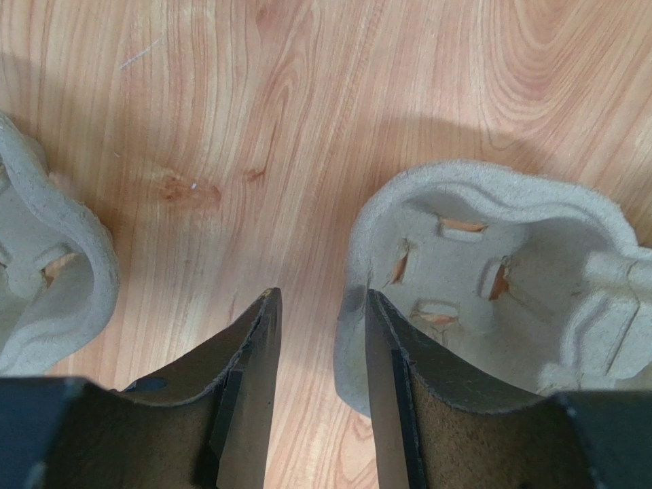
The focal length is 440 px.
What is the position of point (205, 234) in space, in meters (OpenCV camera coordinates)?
(-0.053, -0.004, 0.195)

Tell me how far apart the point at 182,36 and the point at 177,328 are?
12.8 cm

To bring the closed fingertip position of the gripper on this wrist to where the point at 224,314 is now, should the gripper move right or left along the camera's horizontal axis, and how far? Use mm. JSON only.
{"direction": "left", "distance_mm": 47}

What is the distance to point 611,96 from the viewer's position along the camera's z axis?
172mm

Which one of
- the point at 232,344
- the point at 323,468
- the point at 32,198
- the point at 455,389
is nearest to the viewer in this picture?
the point at 455,389

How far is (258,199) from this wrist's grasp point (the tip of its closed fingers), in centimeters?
6.3

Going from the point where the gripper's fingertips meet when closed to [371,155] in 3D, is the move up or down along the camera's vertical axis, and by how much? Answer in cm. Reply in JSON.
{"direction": "up", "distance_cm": 5.7}

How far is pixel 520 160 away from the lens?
0.18m

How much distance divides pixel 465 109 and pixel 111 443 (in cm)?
17.2

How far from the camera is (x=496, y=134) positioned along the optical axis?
0.18 meters

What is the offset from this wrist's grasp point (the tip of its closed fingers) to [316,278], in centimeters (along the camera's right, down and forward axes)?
(-0.4, -0.5, 5.2)

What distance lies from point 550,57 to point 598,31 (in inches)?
0.74

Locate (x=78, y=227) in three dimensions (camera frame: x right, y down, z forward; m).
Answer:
(-0.083, -0.006, 0.148)

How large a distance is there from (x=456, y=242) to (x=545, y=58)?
78mm

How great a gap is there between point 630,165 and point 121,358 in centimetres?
24.7

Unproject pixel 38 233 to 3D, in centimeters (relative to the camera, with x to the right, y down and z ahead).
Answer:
(-12.6, -0.5, 19.1)

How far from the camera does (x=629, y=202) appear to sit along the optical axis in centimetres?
18.6

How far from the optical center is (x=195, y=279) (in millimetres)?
202

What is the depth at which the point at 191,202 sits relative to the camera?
0.622 ft

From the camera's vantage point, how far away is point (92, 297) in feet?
0.53

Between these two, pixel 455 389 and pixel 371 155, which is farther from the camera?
pixel 371 155

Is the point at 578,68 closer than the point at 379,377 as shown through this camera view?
No

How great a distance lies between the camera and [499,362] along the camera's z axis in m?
0.18

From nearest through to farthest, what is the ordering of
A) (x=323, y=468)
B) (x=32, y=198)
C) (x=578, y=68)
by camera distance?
(x=32, y=198) → (x=578, y=68) → (x=323, y=468)

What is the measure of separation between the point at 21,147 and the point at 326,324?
13.8 centimetres

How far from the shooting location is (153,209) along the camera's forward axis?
0.19 m
